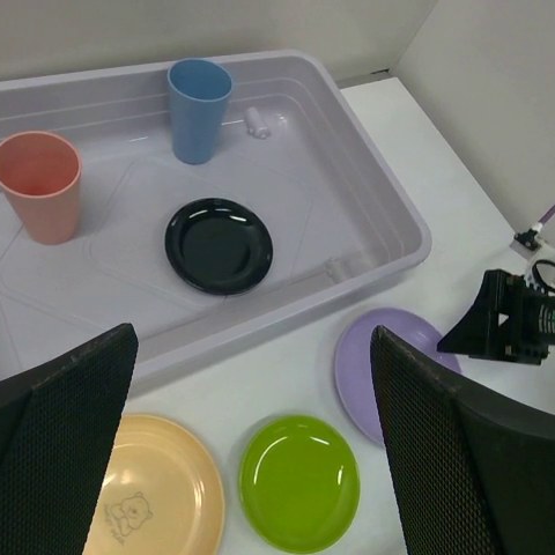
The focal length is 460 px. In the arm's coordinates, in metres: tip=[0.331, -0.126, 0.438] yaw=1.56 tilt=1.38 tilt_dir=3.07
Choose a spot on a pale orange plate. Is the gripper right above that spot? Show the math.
Pale orange plate: pixel (161, 500)
Spot straight below the gripper: (160, 465)
Gap right in the picture ≈ 0.005 m
Gap up in the picture ≈ -0.035 m
Picture right, in the arm's axes = (cos(yaw), sin(yaw)) = (cos(1.56), sin(1.56)) = (0.011, 1.000)
Picture up, in the arm's axes = (-sin(yaw), cos(yaw)) = (-1.000, 0.011)
Move = gap right × picture right + gap up × picture up = 0.005 × (0.011, 1.000) + (-0.035) × (-1.000, 0.011) = (0.035, 0.005) m
New position = tip + move = (0.331, -0.126) + (0.035, 0.005) = (0.366, -0.121) m
Length of the move = √(0.035² + 0.005²) = 0.035 m
Lined up (within 0.02 m)? 0.035 ≥ 0.02, so no
